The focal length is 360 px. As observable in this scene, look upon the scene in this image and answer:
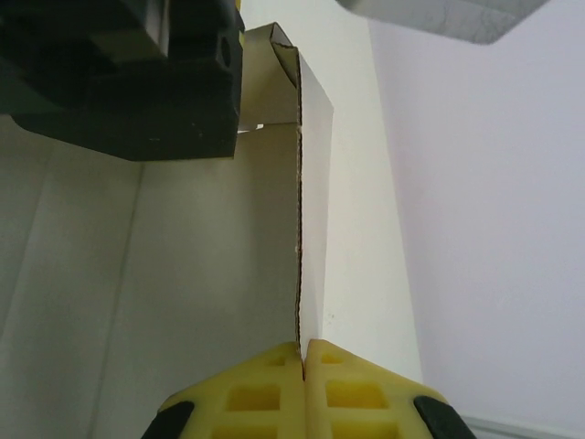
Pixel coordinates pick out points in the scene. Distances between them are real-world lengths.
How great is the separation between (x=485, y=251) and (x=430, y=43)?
311 mm

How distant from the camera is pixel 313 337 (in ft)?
0.298

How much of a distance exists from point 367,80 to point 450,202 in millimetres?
222

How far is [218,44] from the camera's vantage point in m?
0.060

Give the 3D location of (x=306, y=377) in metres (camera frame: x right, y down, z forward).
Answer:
(0.002, 0.032, 0.072)

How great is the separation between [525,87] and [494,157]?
9.4cm

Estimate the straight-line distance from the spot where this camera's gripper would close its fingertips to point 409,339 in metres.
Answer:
0.530

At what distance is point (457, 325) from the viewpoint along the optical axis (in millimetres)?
590

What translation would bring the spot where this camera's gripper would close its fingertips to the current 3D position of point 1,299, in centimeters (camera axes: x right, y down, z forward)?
(-10.9, -0.6, 3.6)

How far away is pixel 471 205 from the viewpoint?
20.67 inches

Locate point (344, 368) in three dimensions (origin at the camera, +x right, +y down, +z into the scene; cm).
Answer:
(1.1, 3.1, 7.5)

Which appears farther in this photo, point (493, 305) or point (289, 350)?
point (493, 305)

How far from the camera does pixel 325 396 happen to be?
6.6 centimetres

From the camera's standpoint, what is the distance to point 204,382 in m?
0.072

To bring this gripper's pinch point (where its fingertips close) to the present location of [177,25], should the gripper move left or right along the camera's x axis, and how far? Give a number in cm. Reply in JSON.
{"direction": "left", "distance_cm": 2.0}

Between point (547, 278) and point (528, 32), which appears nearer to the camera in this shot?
point (528, 32)

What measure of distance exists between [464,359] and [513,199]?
0.939ft

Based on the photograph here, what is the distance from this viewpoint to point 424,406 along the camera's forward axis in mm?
60

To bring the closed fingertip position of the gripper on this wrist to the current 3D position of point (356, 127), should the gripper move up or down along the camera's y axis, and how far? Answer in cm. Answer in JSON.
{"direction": "up", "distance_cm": 14.4}

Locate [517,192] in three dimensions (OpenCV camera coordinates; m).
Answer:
(0.311, -0.037, 0.492)

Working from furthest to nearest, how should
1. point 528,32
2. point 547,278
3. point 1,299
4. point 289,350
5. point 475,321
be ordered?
point 475,321, point 547,278, point 528,32, point 1,299, point 289,350

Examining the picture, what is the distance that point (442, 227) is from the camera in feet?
1.815

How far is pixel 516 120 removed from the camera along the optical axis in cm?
46.9

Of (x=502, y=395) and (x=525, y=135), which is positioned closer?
(x=525, y=135)

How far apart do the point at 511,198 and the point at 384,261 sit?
0.667 ft

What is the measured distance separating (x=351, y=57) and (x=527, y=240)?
355mm

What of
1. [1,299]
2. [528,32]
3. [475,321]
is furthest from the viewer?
[475,321]
